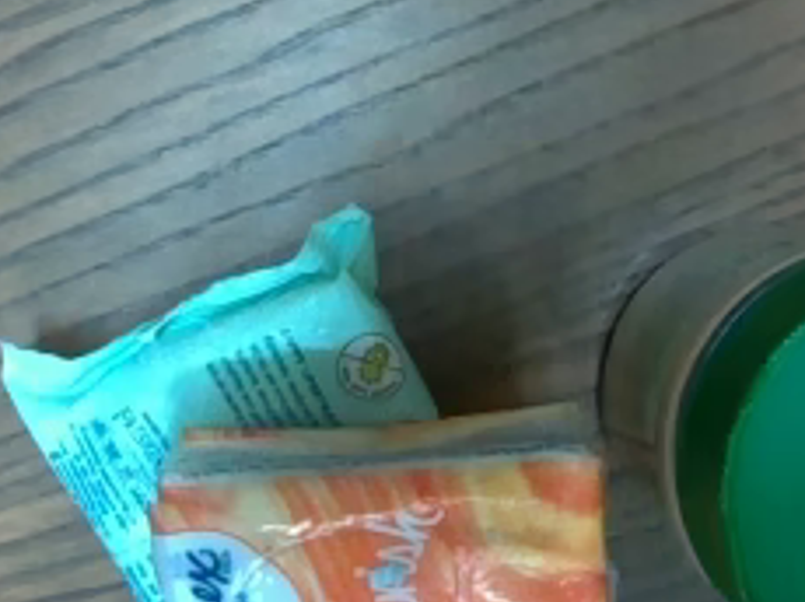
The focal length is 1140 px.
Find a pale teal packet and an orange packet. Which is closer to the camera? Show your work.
Pale teal packet: at (274, 351), depth: about 20.7 cm
Orange packet: at (376, 554), depth: about 17.5 cm
Compare the depths: 17.5 < 20.7
Answer: orange packet
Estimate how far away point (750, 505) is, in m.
0.154
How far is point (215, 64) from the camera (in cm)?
23.9
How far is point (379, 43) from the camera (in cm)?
23.7
